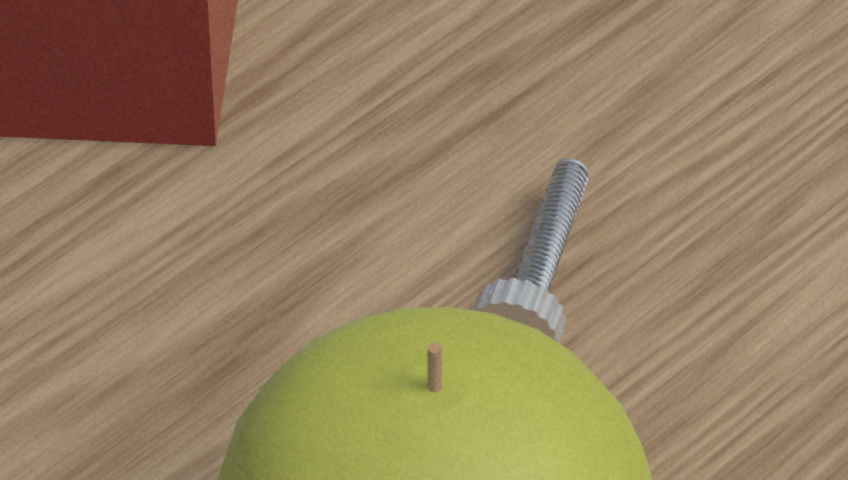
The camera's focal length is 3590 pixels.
Input: So how far away from us is the bolt at [541, 257] in this picture?
(1) 47.3cm
(2) 19.1cm
(3) 30.1cm
(4) 74.3cm
Output: 4
Input: How far back from the lens is pixel [355, 465]?
(1) 19.4cm
(2) 34.9cm
(3) 10.8cm
(4) 62.6cm
Output: 4
Input: closest to cam between pixel [430, 333] and pixel [315, 330]?
(1) pixel [430, 333]
(2) pixel [315, 330]
Output: 1
Input: How far into the scene is pixel [65, 50], counting from the camera?
(1) 76.8cm
(2) 230.5cm
(3) 133.0cm
Output: 1
Input: From this vantage point, how far off is pixel [301, 422]?
(1) 31.8cm
(2) 63.5cm
Output: 2
Input: distance from pixel [841, 25] to pixel [315, 330]?
(1) 6.9cm
(2) 4.7cm
(3) 15.1cm
(4) 10.2cm
Output: 3
Input: How far is pixel [301, 422] from the bolt at [541, 257]?
(1) 20.5cm
(2) 12.1cm
(3) 34.8cm
Output: 2
